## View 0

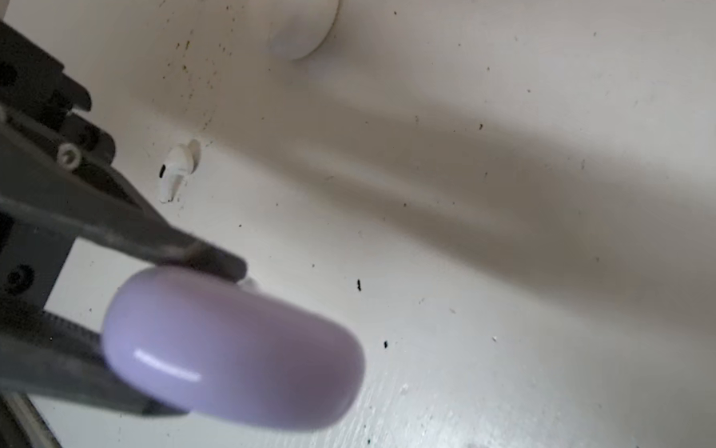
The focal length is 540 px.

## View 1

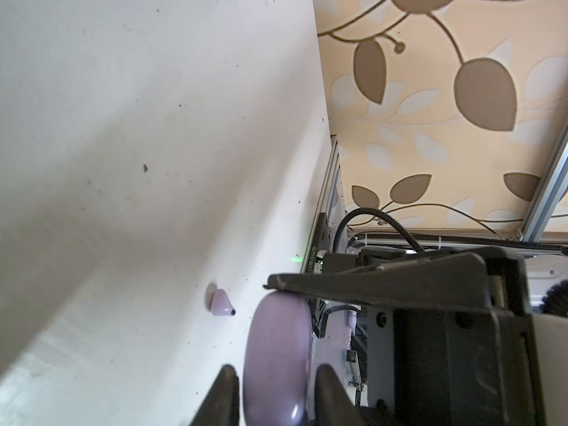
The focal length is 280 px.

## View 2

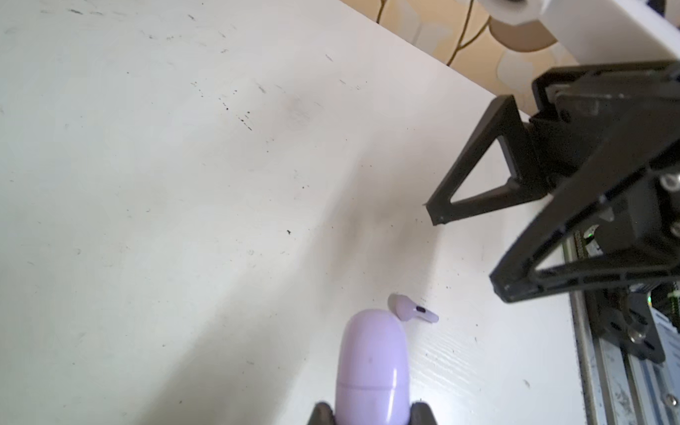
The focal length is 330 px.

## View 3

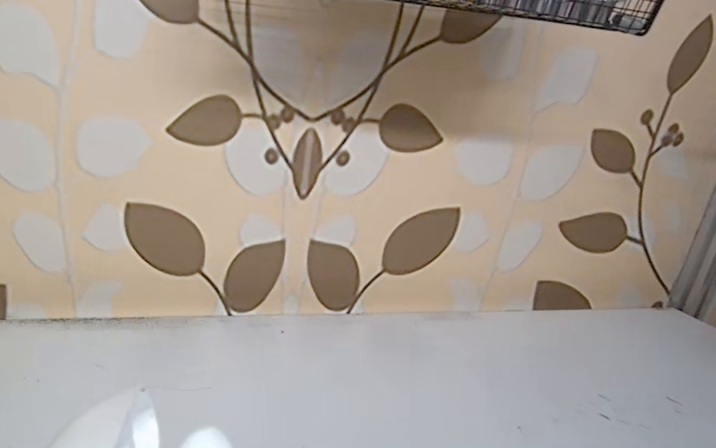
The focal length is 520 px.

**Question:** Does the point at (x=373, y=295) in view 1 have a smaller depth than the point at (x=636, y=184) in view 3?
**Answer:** yes

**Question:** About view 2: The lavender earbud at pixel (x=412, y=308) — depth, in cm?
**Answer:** 21.2

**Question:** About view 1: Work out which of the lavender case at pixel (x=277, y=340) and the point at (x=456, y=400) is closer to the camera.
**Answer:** lavender case at pixel (x=277, y=340)

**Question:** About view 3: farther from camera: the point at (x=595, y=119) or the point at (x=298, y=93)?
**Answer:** point at (x=595, y=119)

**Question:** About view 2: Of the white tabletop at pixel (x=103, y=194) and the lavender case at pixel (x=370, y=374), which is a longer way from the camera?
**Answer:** white tabletop

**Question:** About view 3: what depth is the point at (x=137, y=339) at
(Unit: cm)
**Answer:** 51.8

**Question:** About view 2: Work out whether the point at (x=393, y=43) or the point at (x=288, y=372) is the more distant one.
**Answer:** point at (x=393, y=43)

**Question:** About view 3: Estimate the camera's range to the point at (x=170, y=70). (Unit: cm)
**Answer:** 54.4

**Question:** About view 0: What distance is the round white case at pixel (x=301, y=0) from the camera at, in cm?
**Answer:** 24.5

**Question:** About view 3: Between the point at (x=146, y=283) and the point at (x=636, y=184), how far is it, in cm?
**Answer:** 66.4

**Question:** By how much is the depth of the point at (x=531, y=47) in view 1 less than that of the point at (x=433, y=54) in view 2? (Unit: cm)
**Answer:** 13.5

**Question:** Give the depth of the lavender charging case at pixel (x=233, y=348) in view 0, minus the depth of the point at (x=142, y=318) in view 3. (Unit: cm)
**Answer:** -47.2

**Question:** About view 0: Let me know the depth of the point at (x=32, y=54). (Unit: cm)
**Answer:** 16.2

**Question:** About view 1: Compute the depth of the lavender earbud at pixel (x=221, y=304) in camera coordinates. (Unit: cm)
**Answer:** 17.9

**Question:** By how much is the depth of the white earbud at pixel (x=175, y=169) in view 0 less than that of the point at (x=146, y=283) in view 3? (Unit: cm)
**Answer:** 28.7

